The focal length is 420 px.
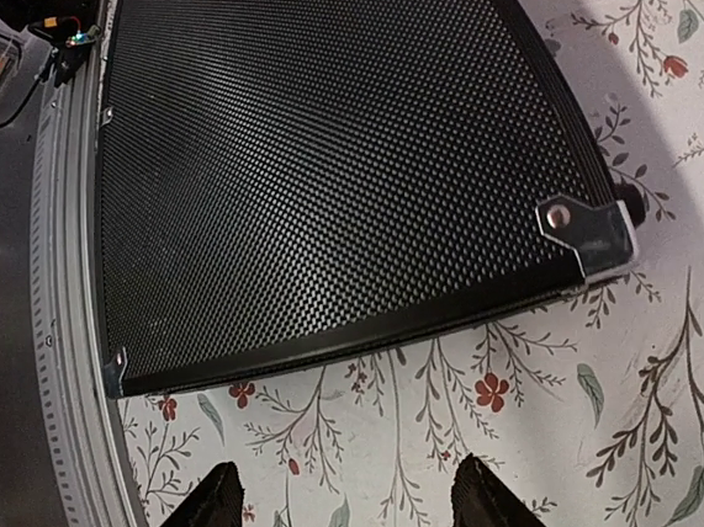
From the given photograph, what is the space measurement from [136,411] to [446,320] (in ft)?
0.749

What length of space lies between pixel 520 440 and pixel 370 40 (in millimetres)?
156

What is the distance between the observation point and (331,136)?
0.131 m

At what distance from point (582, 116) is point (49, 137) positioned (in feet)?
1.624

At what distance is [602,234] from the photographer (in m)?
0.093

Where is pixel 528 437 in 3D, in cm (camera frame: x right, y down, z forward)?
(6.8, 6.6, 14.2)

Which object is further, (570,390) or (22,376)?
(22,376)

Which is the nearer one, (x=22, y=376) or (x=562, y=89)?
(x=562, y=89)

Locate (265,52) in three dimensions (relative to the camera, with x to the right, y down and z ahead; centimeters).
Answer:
(-3.4, -8.4, 15.0)

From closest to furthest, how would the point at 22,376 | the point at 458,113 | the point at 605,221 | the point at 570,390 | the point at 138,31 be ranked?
1. the point at 605,221
2. the point at 458,113
3. the point at 570,390
4. the point at 138,31
5. the point at 22,376

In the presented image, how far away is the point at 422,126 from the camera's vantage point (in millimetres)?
119

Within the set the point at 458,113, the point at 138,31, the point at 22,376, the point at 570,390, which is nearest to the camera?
the point at 458,113

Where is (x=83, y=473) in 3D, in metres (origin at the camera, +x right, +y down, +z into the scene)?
(-0.218, 0.171, 0.264)

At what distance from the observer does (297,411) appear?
0.187 m

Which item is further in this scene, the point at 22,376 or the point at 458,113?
the point at 22,376

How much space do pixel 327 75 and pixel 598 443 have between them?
0.166 metres

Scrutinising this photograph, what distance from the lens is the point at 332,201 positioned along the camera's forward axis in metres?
0.127

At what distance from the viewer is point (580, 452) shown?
0.432 feet

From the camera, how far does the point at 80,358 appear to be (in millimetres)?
279

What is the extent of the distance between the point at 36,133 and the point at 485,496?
57.1 centimetres

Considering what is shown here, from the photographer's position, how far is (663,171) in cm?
13.1

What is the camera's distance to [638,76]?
0.452 ft
